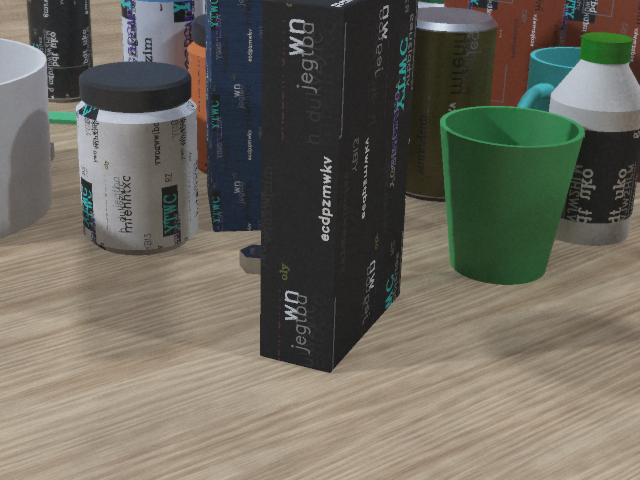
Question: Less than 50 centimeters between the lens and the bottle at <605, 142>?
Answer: no

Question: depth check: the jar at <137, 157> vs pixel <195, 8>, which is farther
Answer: Pixel <195, 8> sits farther back.

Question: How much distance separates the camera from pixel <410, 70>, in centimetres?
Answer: 54.4 centimeters, roughly.

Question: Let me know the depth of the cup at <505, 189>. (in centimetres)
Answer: Looks like 58.6 centimeters.

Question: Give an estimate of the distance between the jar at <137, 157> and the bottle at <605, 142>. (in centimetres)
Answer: I'd say 27.8 centimeters.

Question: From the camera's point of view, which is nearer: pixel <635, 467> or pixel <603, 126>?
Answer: Pixel <635, 467> is the nearer one.

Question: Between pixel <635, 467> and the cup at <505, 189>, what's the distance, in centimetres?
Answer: 18.4 centimeters

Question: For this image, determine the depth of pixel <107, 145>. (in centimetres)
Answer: Close to 60.9 centimeters.

